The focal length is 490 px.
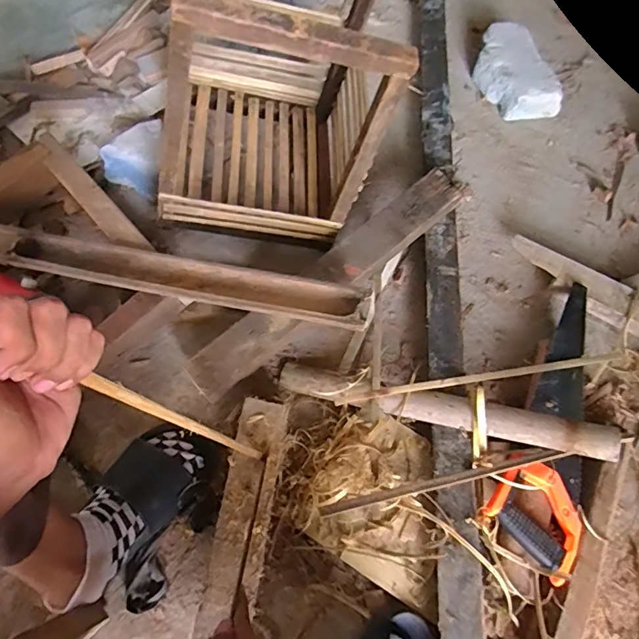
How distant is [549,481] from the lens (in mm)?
657

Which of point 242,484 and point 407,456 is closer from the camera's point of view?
point 242,484

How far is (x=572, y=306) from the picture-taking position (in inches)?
30.44

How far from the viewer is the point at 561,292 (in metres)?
0.81

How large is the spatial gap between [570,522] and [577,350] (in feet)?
0.83

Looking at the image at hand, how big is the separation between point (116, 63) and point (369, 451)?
900 millimetres

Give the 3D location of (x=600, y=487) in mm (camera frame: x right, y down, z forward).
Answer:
(392, 234, 678)

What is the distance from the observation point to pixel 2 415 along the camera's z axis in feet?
0.83

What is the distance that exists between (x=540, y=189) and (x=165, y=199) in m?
0.69

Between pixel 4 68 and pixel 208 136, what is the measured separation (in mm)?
447

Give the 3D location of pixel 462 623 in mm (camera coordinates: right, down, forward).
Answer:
(171, 364, 582)

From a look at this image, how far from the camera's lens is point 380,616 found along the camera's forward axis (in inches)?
24.94

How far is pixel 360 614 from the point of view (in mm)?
641

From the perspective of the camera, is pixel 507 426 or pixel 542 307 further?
pixel 542 307

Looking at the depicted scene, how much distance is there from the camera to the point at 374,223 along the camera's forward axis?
30.18 inches

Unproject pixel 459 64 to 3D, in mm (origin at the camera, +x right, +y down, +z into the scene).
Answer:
(297, -541, 1034)

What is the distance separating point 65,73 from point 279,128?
44.2cm

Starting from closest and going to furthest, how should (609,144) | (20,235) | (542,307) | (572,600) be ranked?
(572,600) → (20,235) → (542,307) → (609,144)

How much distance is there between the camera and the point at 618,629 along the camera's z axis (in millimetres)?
649

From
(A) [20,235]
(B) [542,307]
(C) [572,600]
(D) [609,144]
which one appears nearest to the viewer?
(C) [572,600]

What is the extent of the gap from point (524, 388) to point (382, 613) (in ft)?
1.24

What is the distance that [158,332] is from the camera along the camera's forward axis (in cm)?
78.4
